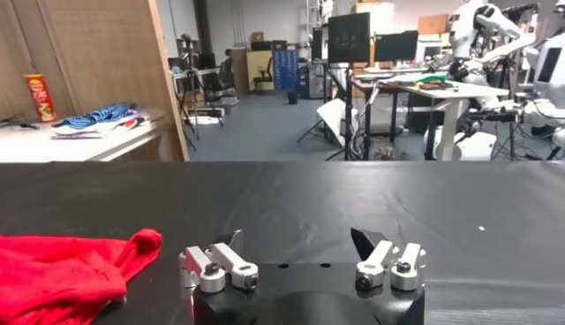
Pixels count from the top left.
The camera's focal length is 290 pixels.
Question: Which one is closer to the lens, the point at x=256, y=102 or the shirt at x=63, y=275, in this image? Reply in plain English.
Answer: Checking the point at x=256, y=102 against the shirt at x=63, y=275, the one with less depth is the shirt at x=63, y=275.

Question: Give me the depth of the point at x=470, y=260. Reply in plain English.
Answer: The range from the camera to the point at x=470, y=260 is 333 mm.

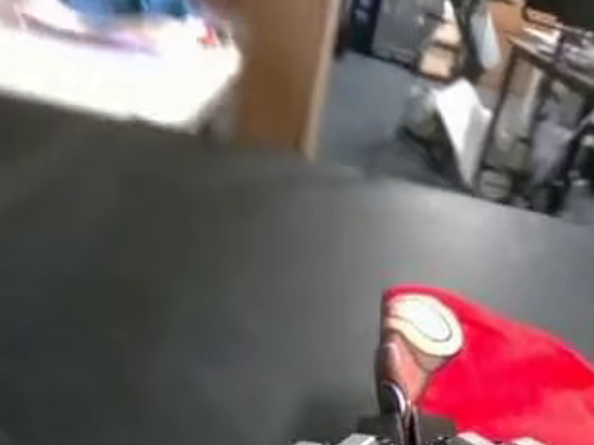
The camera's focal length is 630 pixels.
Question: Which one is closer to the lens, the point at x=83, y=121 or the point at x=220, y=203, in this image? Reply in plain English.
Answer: Checking the point at x=83, y=121 against the point at x=220, y=203, the one with less depth is the point at x=220, y=203.

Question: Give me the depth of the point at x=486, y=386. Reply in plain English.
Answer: The range from the camera to the point at x=486, y=386 is 283 mm.

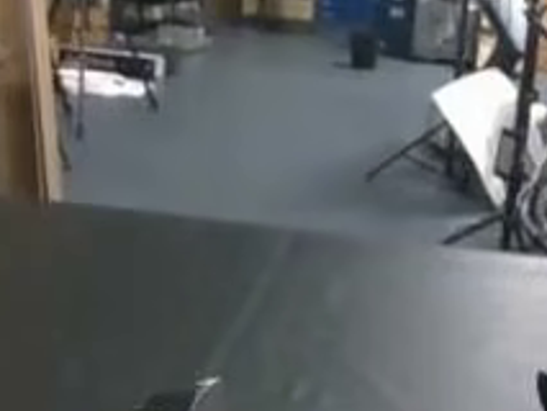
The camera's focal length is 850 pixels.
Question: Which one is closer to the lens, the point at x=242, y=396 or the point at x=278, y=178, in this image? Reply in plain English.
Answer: Checking the point at x=242, y=396 against the point at x=278, y=178, the one with less depth is the point at x=242, y=396.

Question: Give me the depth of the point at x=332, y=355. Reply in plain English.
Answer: The range from the camera to the point at x=332, y=355 is 486 mm.

